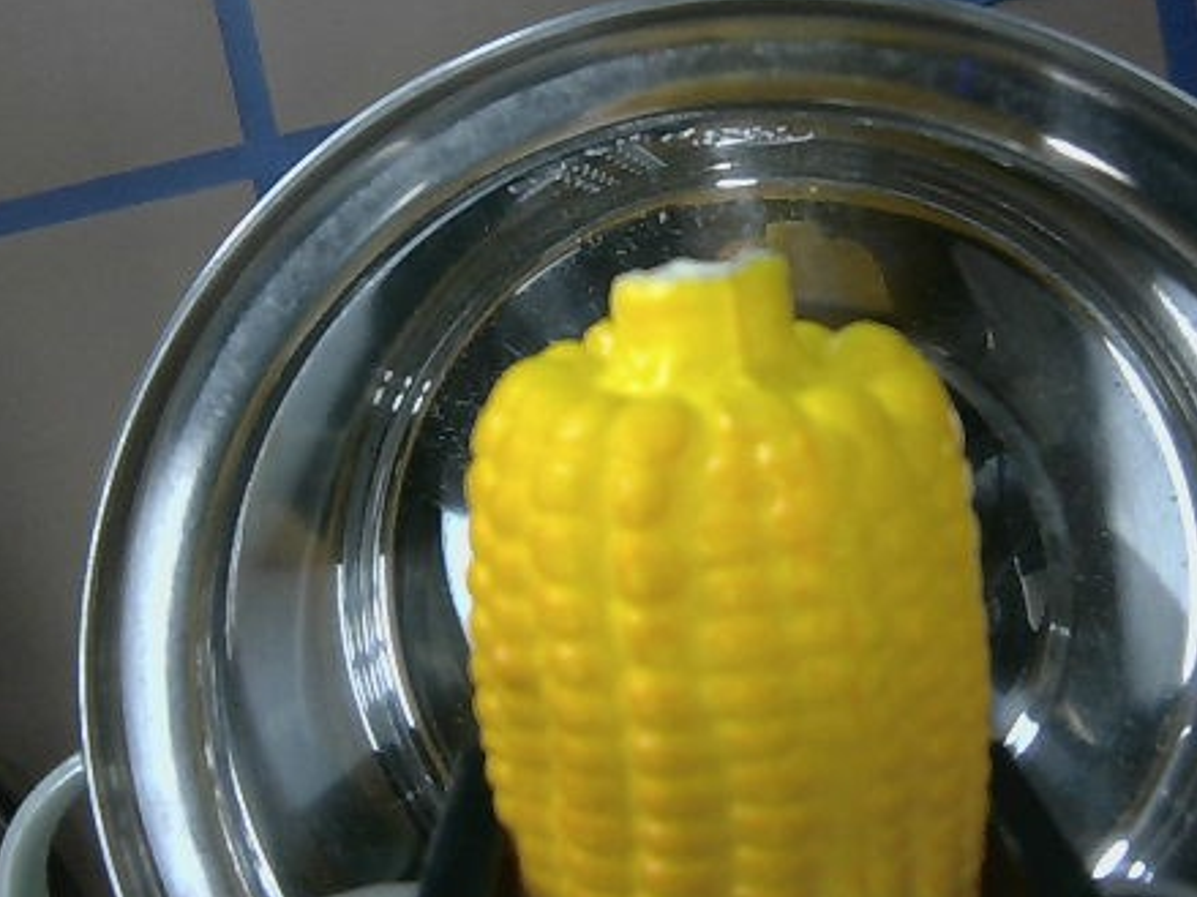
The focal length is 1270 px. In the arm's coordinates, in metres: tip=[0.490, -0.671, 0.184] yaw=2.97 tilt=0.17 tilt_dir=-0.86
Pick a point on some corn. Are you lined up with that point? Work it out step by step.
Corn: pixel (732, 666)
Where the gripper would land: (732, 813)
Gap right in the image ≈ 0.003 m
Gap up in the image ≈ 0.029 m
Image right, in the arm's axes = (cos(yaw), sin(yaw)) = (cos(2.97), sin(2.97)) = (-0.985, 0.171)
Image up, in the arm's axes = (-sin(yaw), cos(yaw)) = (-0.171, -0.985)
Move = gap right × image right + gap up × image up = 0.003 × (-0.985, 0.171) + 0.029 × (-0.171, -0.985) = (-0.008, -0.028) m
Target = tip + move = (0.490, -0.671) + (-0.008, -0.028) = (0.482, -0.699) m
Length of the move = √((-0.008)² + (-0.028)²) = 0.029 m
Lined up (within 0.02 m)? 0.029 ≥ 0.02, so no
